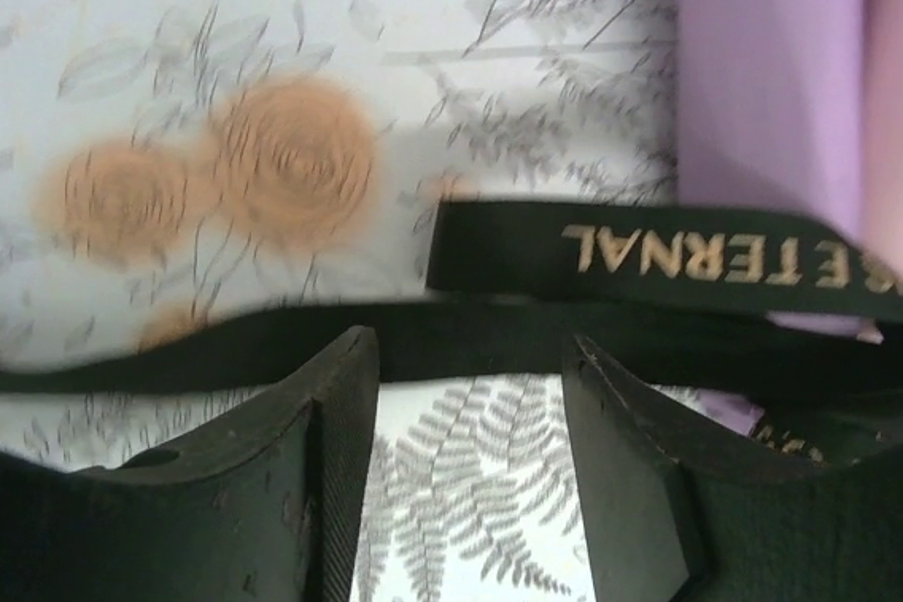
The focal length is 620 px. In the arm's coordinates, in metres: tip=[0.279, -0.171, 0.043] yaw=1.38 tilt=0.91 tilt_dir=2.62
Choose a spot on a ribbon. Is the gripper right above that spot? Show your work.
Ribbon: pixel (660, 251)
Going straight down, the gripper lands at: (438, 332)
Gap right in the picture ≈ 0.043 m
Gap up in the picture ≈ 0.022 m
Picture right, in the arm's axes = (cos(yaw), sin(yaw)) = (cos(1.38), sin(1.38)) = (0.190, 0.982)
Picture up, in the arm's axes = (-sin(yaw), cos(yaw)) = (-0.982, 0.190)
Move = gap right × picture right + gap up × picture up = 0.043 × (0.190, 0.982) + 0.022 × (-0.982, 0.190) = (-0.013, 0.046) m
Goal = tip + move = (0.279, -0.171) + (-0.013, 0.046) = (0.266, -0.125) m
Length of the move = √((-0.013)² + 0.046²) = 0.048 m
Lined up (within 0.02 m)? 0.048 ≥ 0.02, so no
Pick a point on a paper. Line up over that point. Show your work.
Paper: pixel (771, 42)
Going straight down, the gripper lands at: (438, 332)
Gap right in the picture ≈ 0.076 m
Gap up in the picture ≈ 0.076 m
Picture right, in the arm's axes = (cos(yaw), sin(yaw)) = (cos(1.38), sin(1.38)) = (0.190, 0.982)
Picture up, in the arm's axes = (-sin(yaw), cos(yaw)) = (-0.982, 0.190)
Move = gap right × picture right + gap up × picture up = 0.076 × (0.190, 0.982) + 0.076 × (-0.982, 0.190) = (-0.060, 0.089) m
Goal = tip + move = (0.279, -0.171) + (-0.060, 0.089) = (0.219, -0.082) m
Length of the move = √((-0.060)² + 0.089²) = 0.107 m
Already lined up (within 0.02 m)? 0.107 ≥ 0.02, so no
